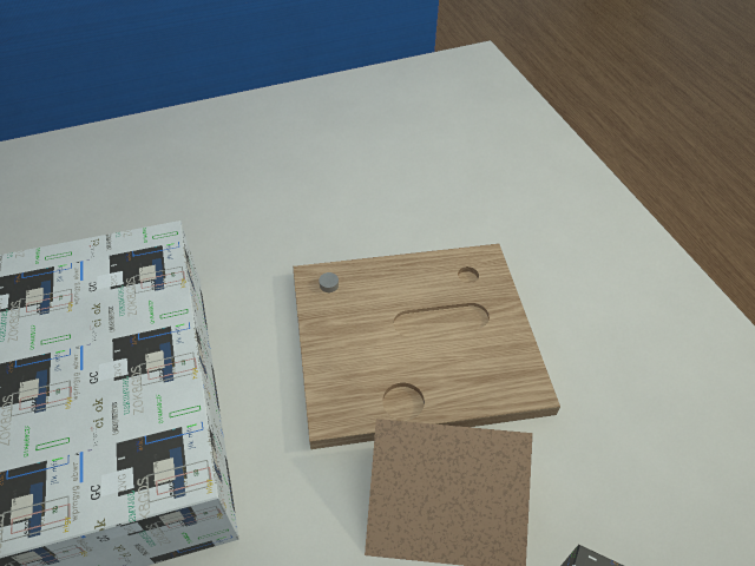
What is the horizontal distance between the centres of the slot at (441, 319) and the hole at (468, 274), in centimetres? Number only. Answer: 4.9
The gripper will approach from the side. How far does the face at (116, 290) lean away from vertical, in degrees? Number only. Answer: 90
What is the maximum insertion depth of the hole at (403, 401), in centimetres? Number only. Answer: 0.6
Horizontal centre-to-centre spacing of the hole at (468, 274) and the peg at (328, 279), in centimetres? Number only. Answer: 10.8
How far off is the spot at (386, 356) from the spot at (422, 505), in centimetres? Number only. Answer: 10.7
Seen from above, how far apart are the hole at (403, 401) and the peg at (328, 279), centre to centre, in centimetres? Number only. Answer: 11.2
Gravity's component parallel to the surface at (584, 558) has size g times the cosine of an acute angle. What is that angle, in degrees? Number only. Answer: 90
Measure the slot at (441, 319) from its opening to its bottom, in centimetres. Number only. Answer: 0.4
